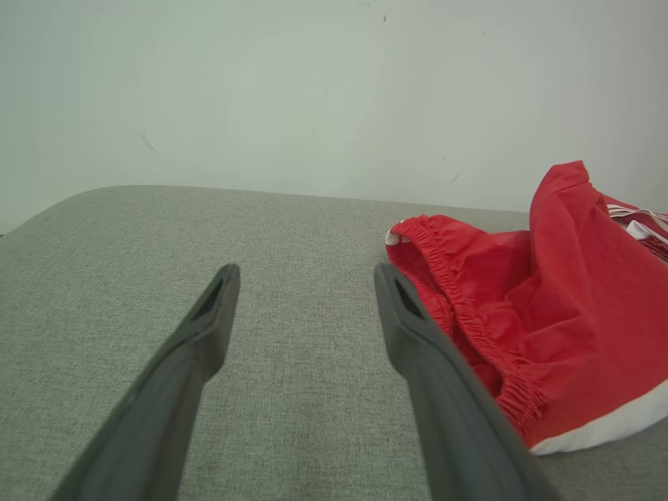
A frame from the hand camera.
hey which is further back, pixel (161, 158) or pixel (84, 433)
pixel (161, 158)
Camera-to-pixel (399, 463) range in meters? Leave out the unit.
0.174
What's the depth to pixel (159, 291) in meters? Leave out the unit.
0.247
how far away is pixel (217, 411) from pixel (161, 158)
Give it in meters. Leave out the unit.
0.525
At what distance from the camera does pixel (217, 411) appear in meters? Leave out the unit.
0.181
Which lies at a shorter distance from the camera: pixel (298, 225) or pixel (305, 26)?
pixel (298, 225)
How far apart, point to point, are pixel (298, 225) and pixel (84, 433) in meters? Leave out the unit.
0.249
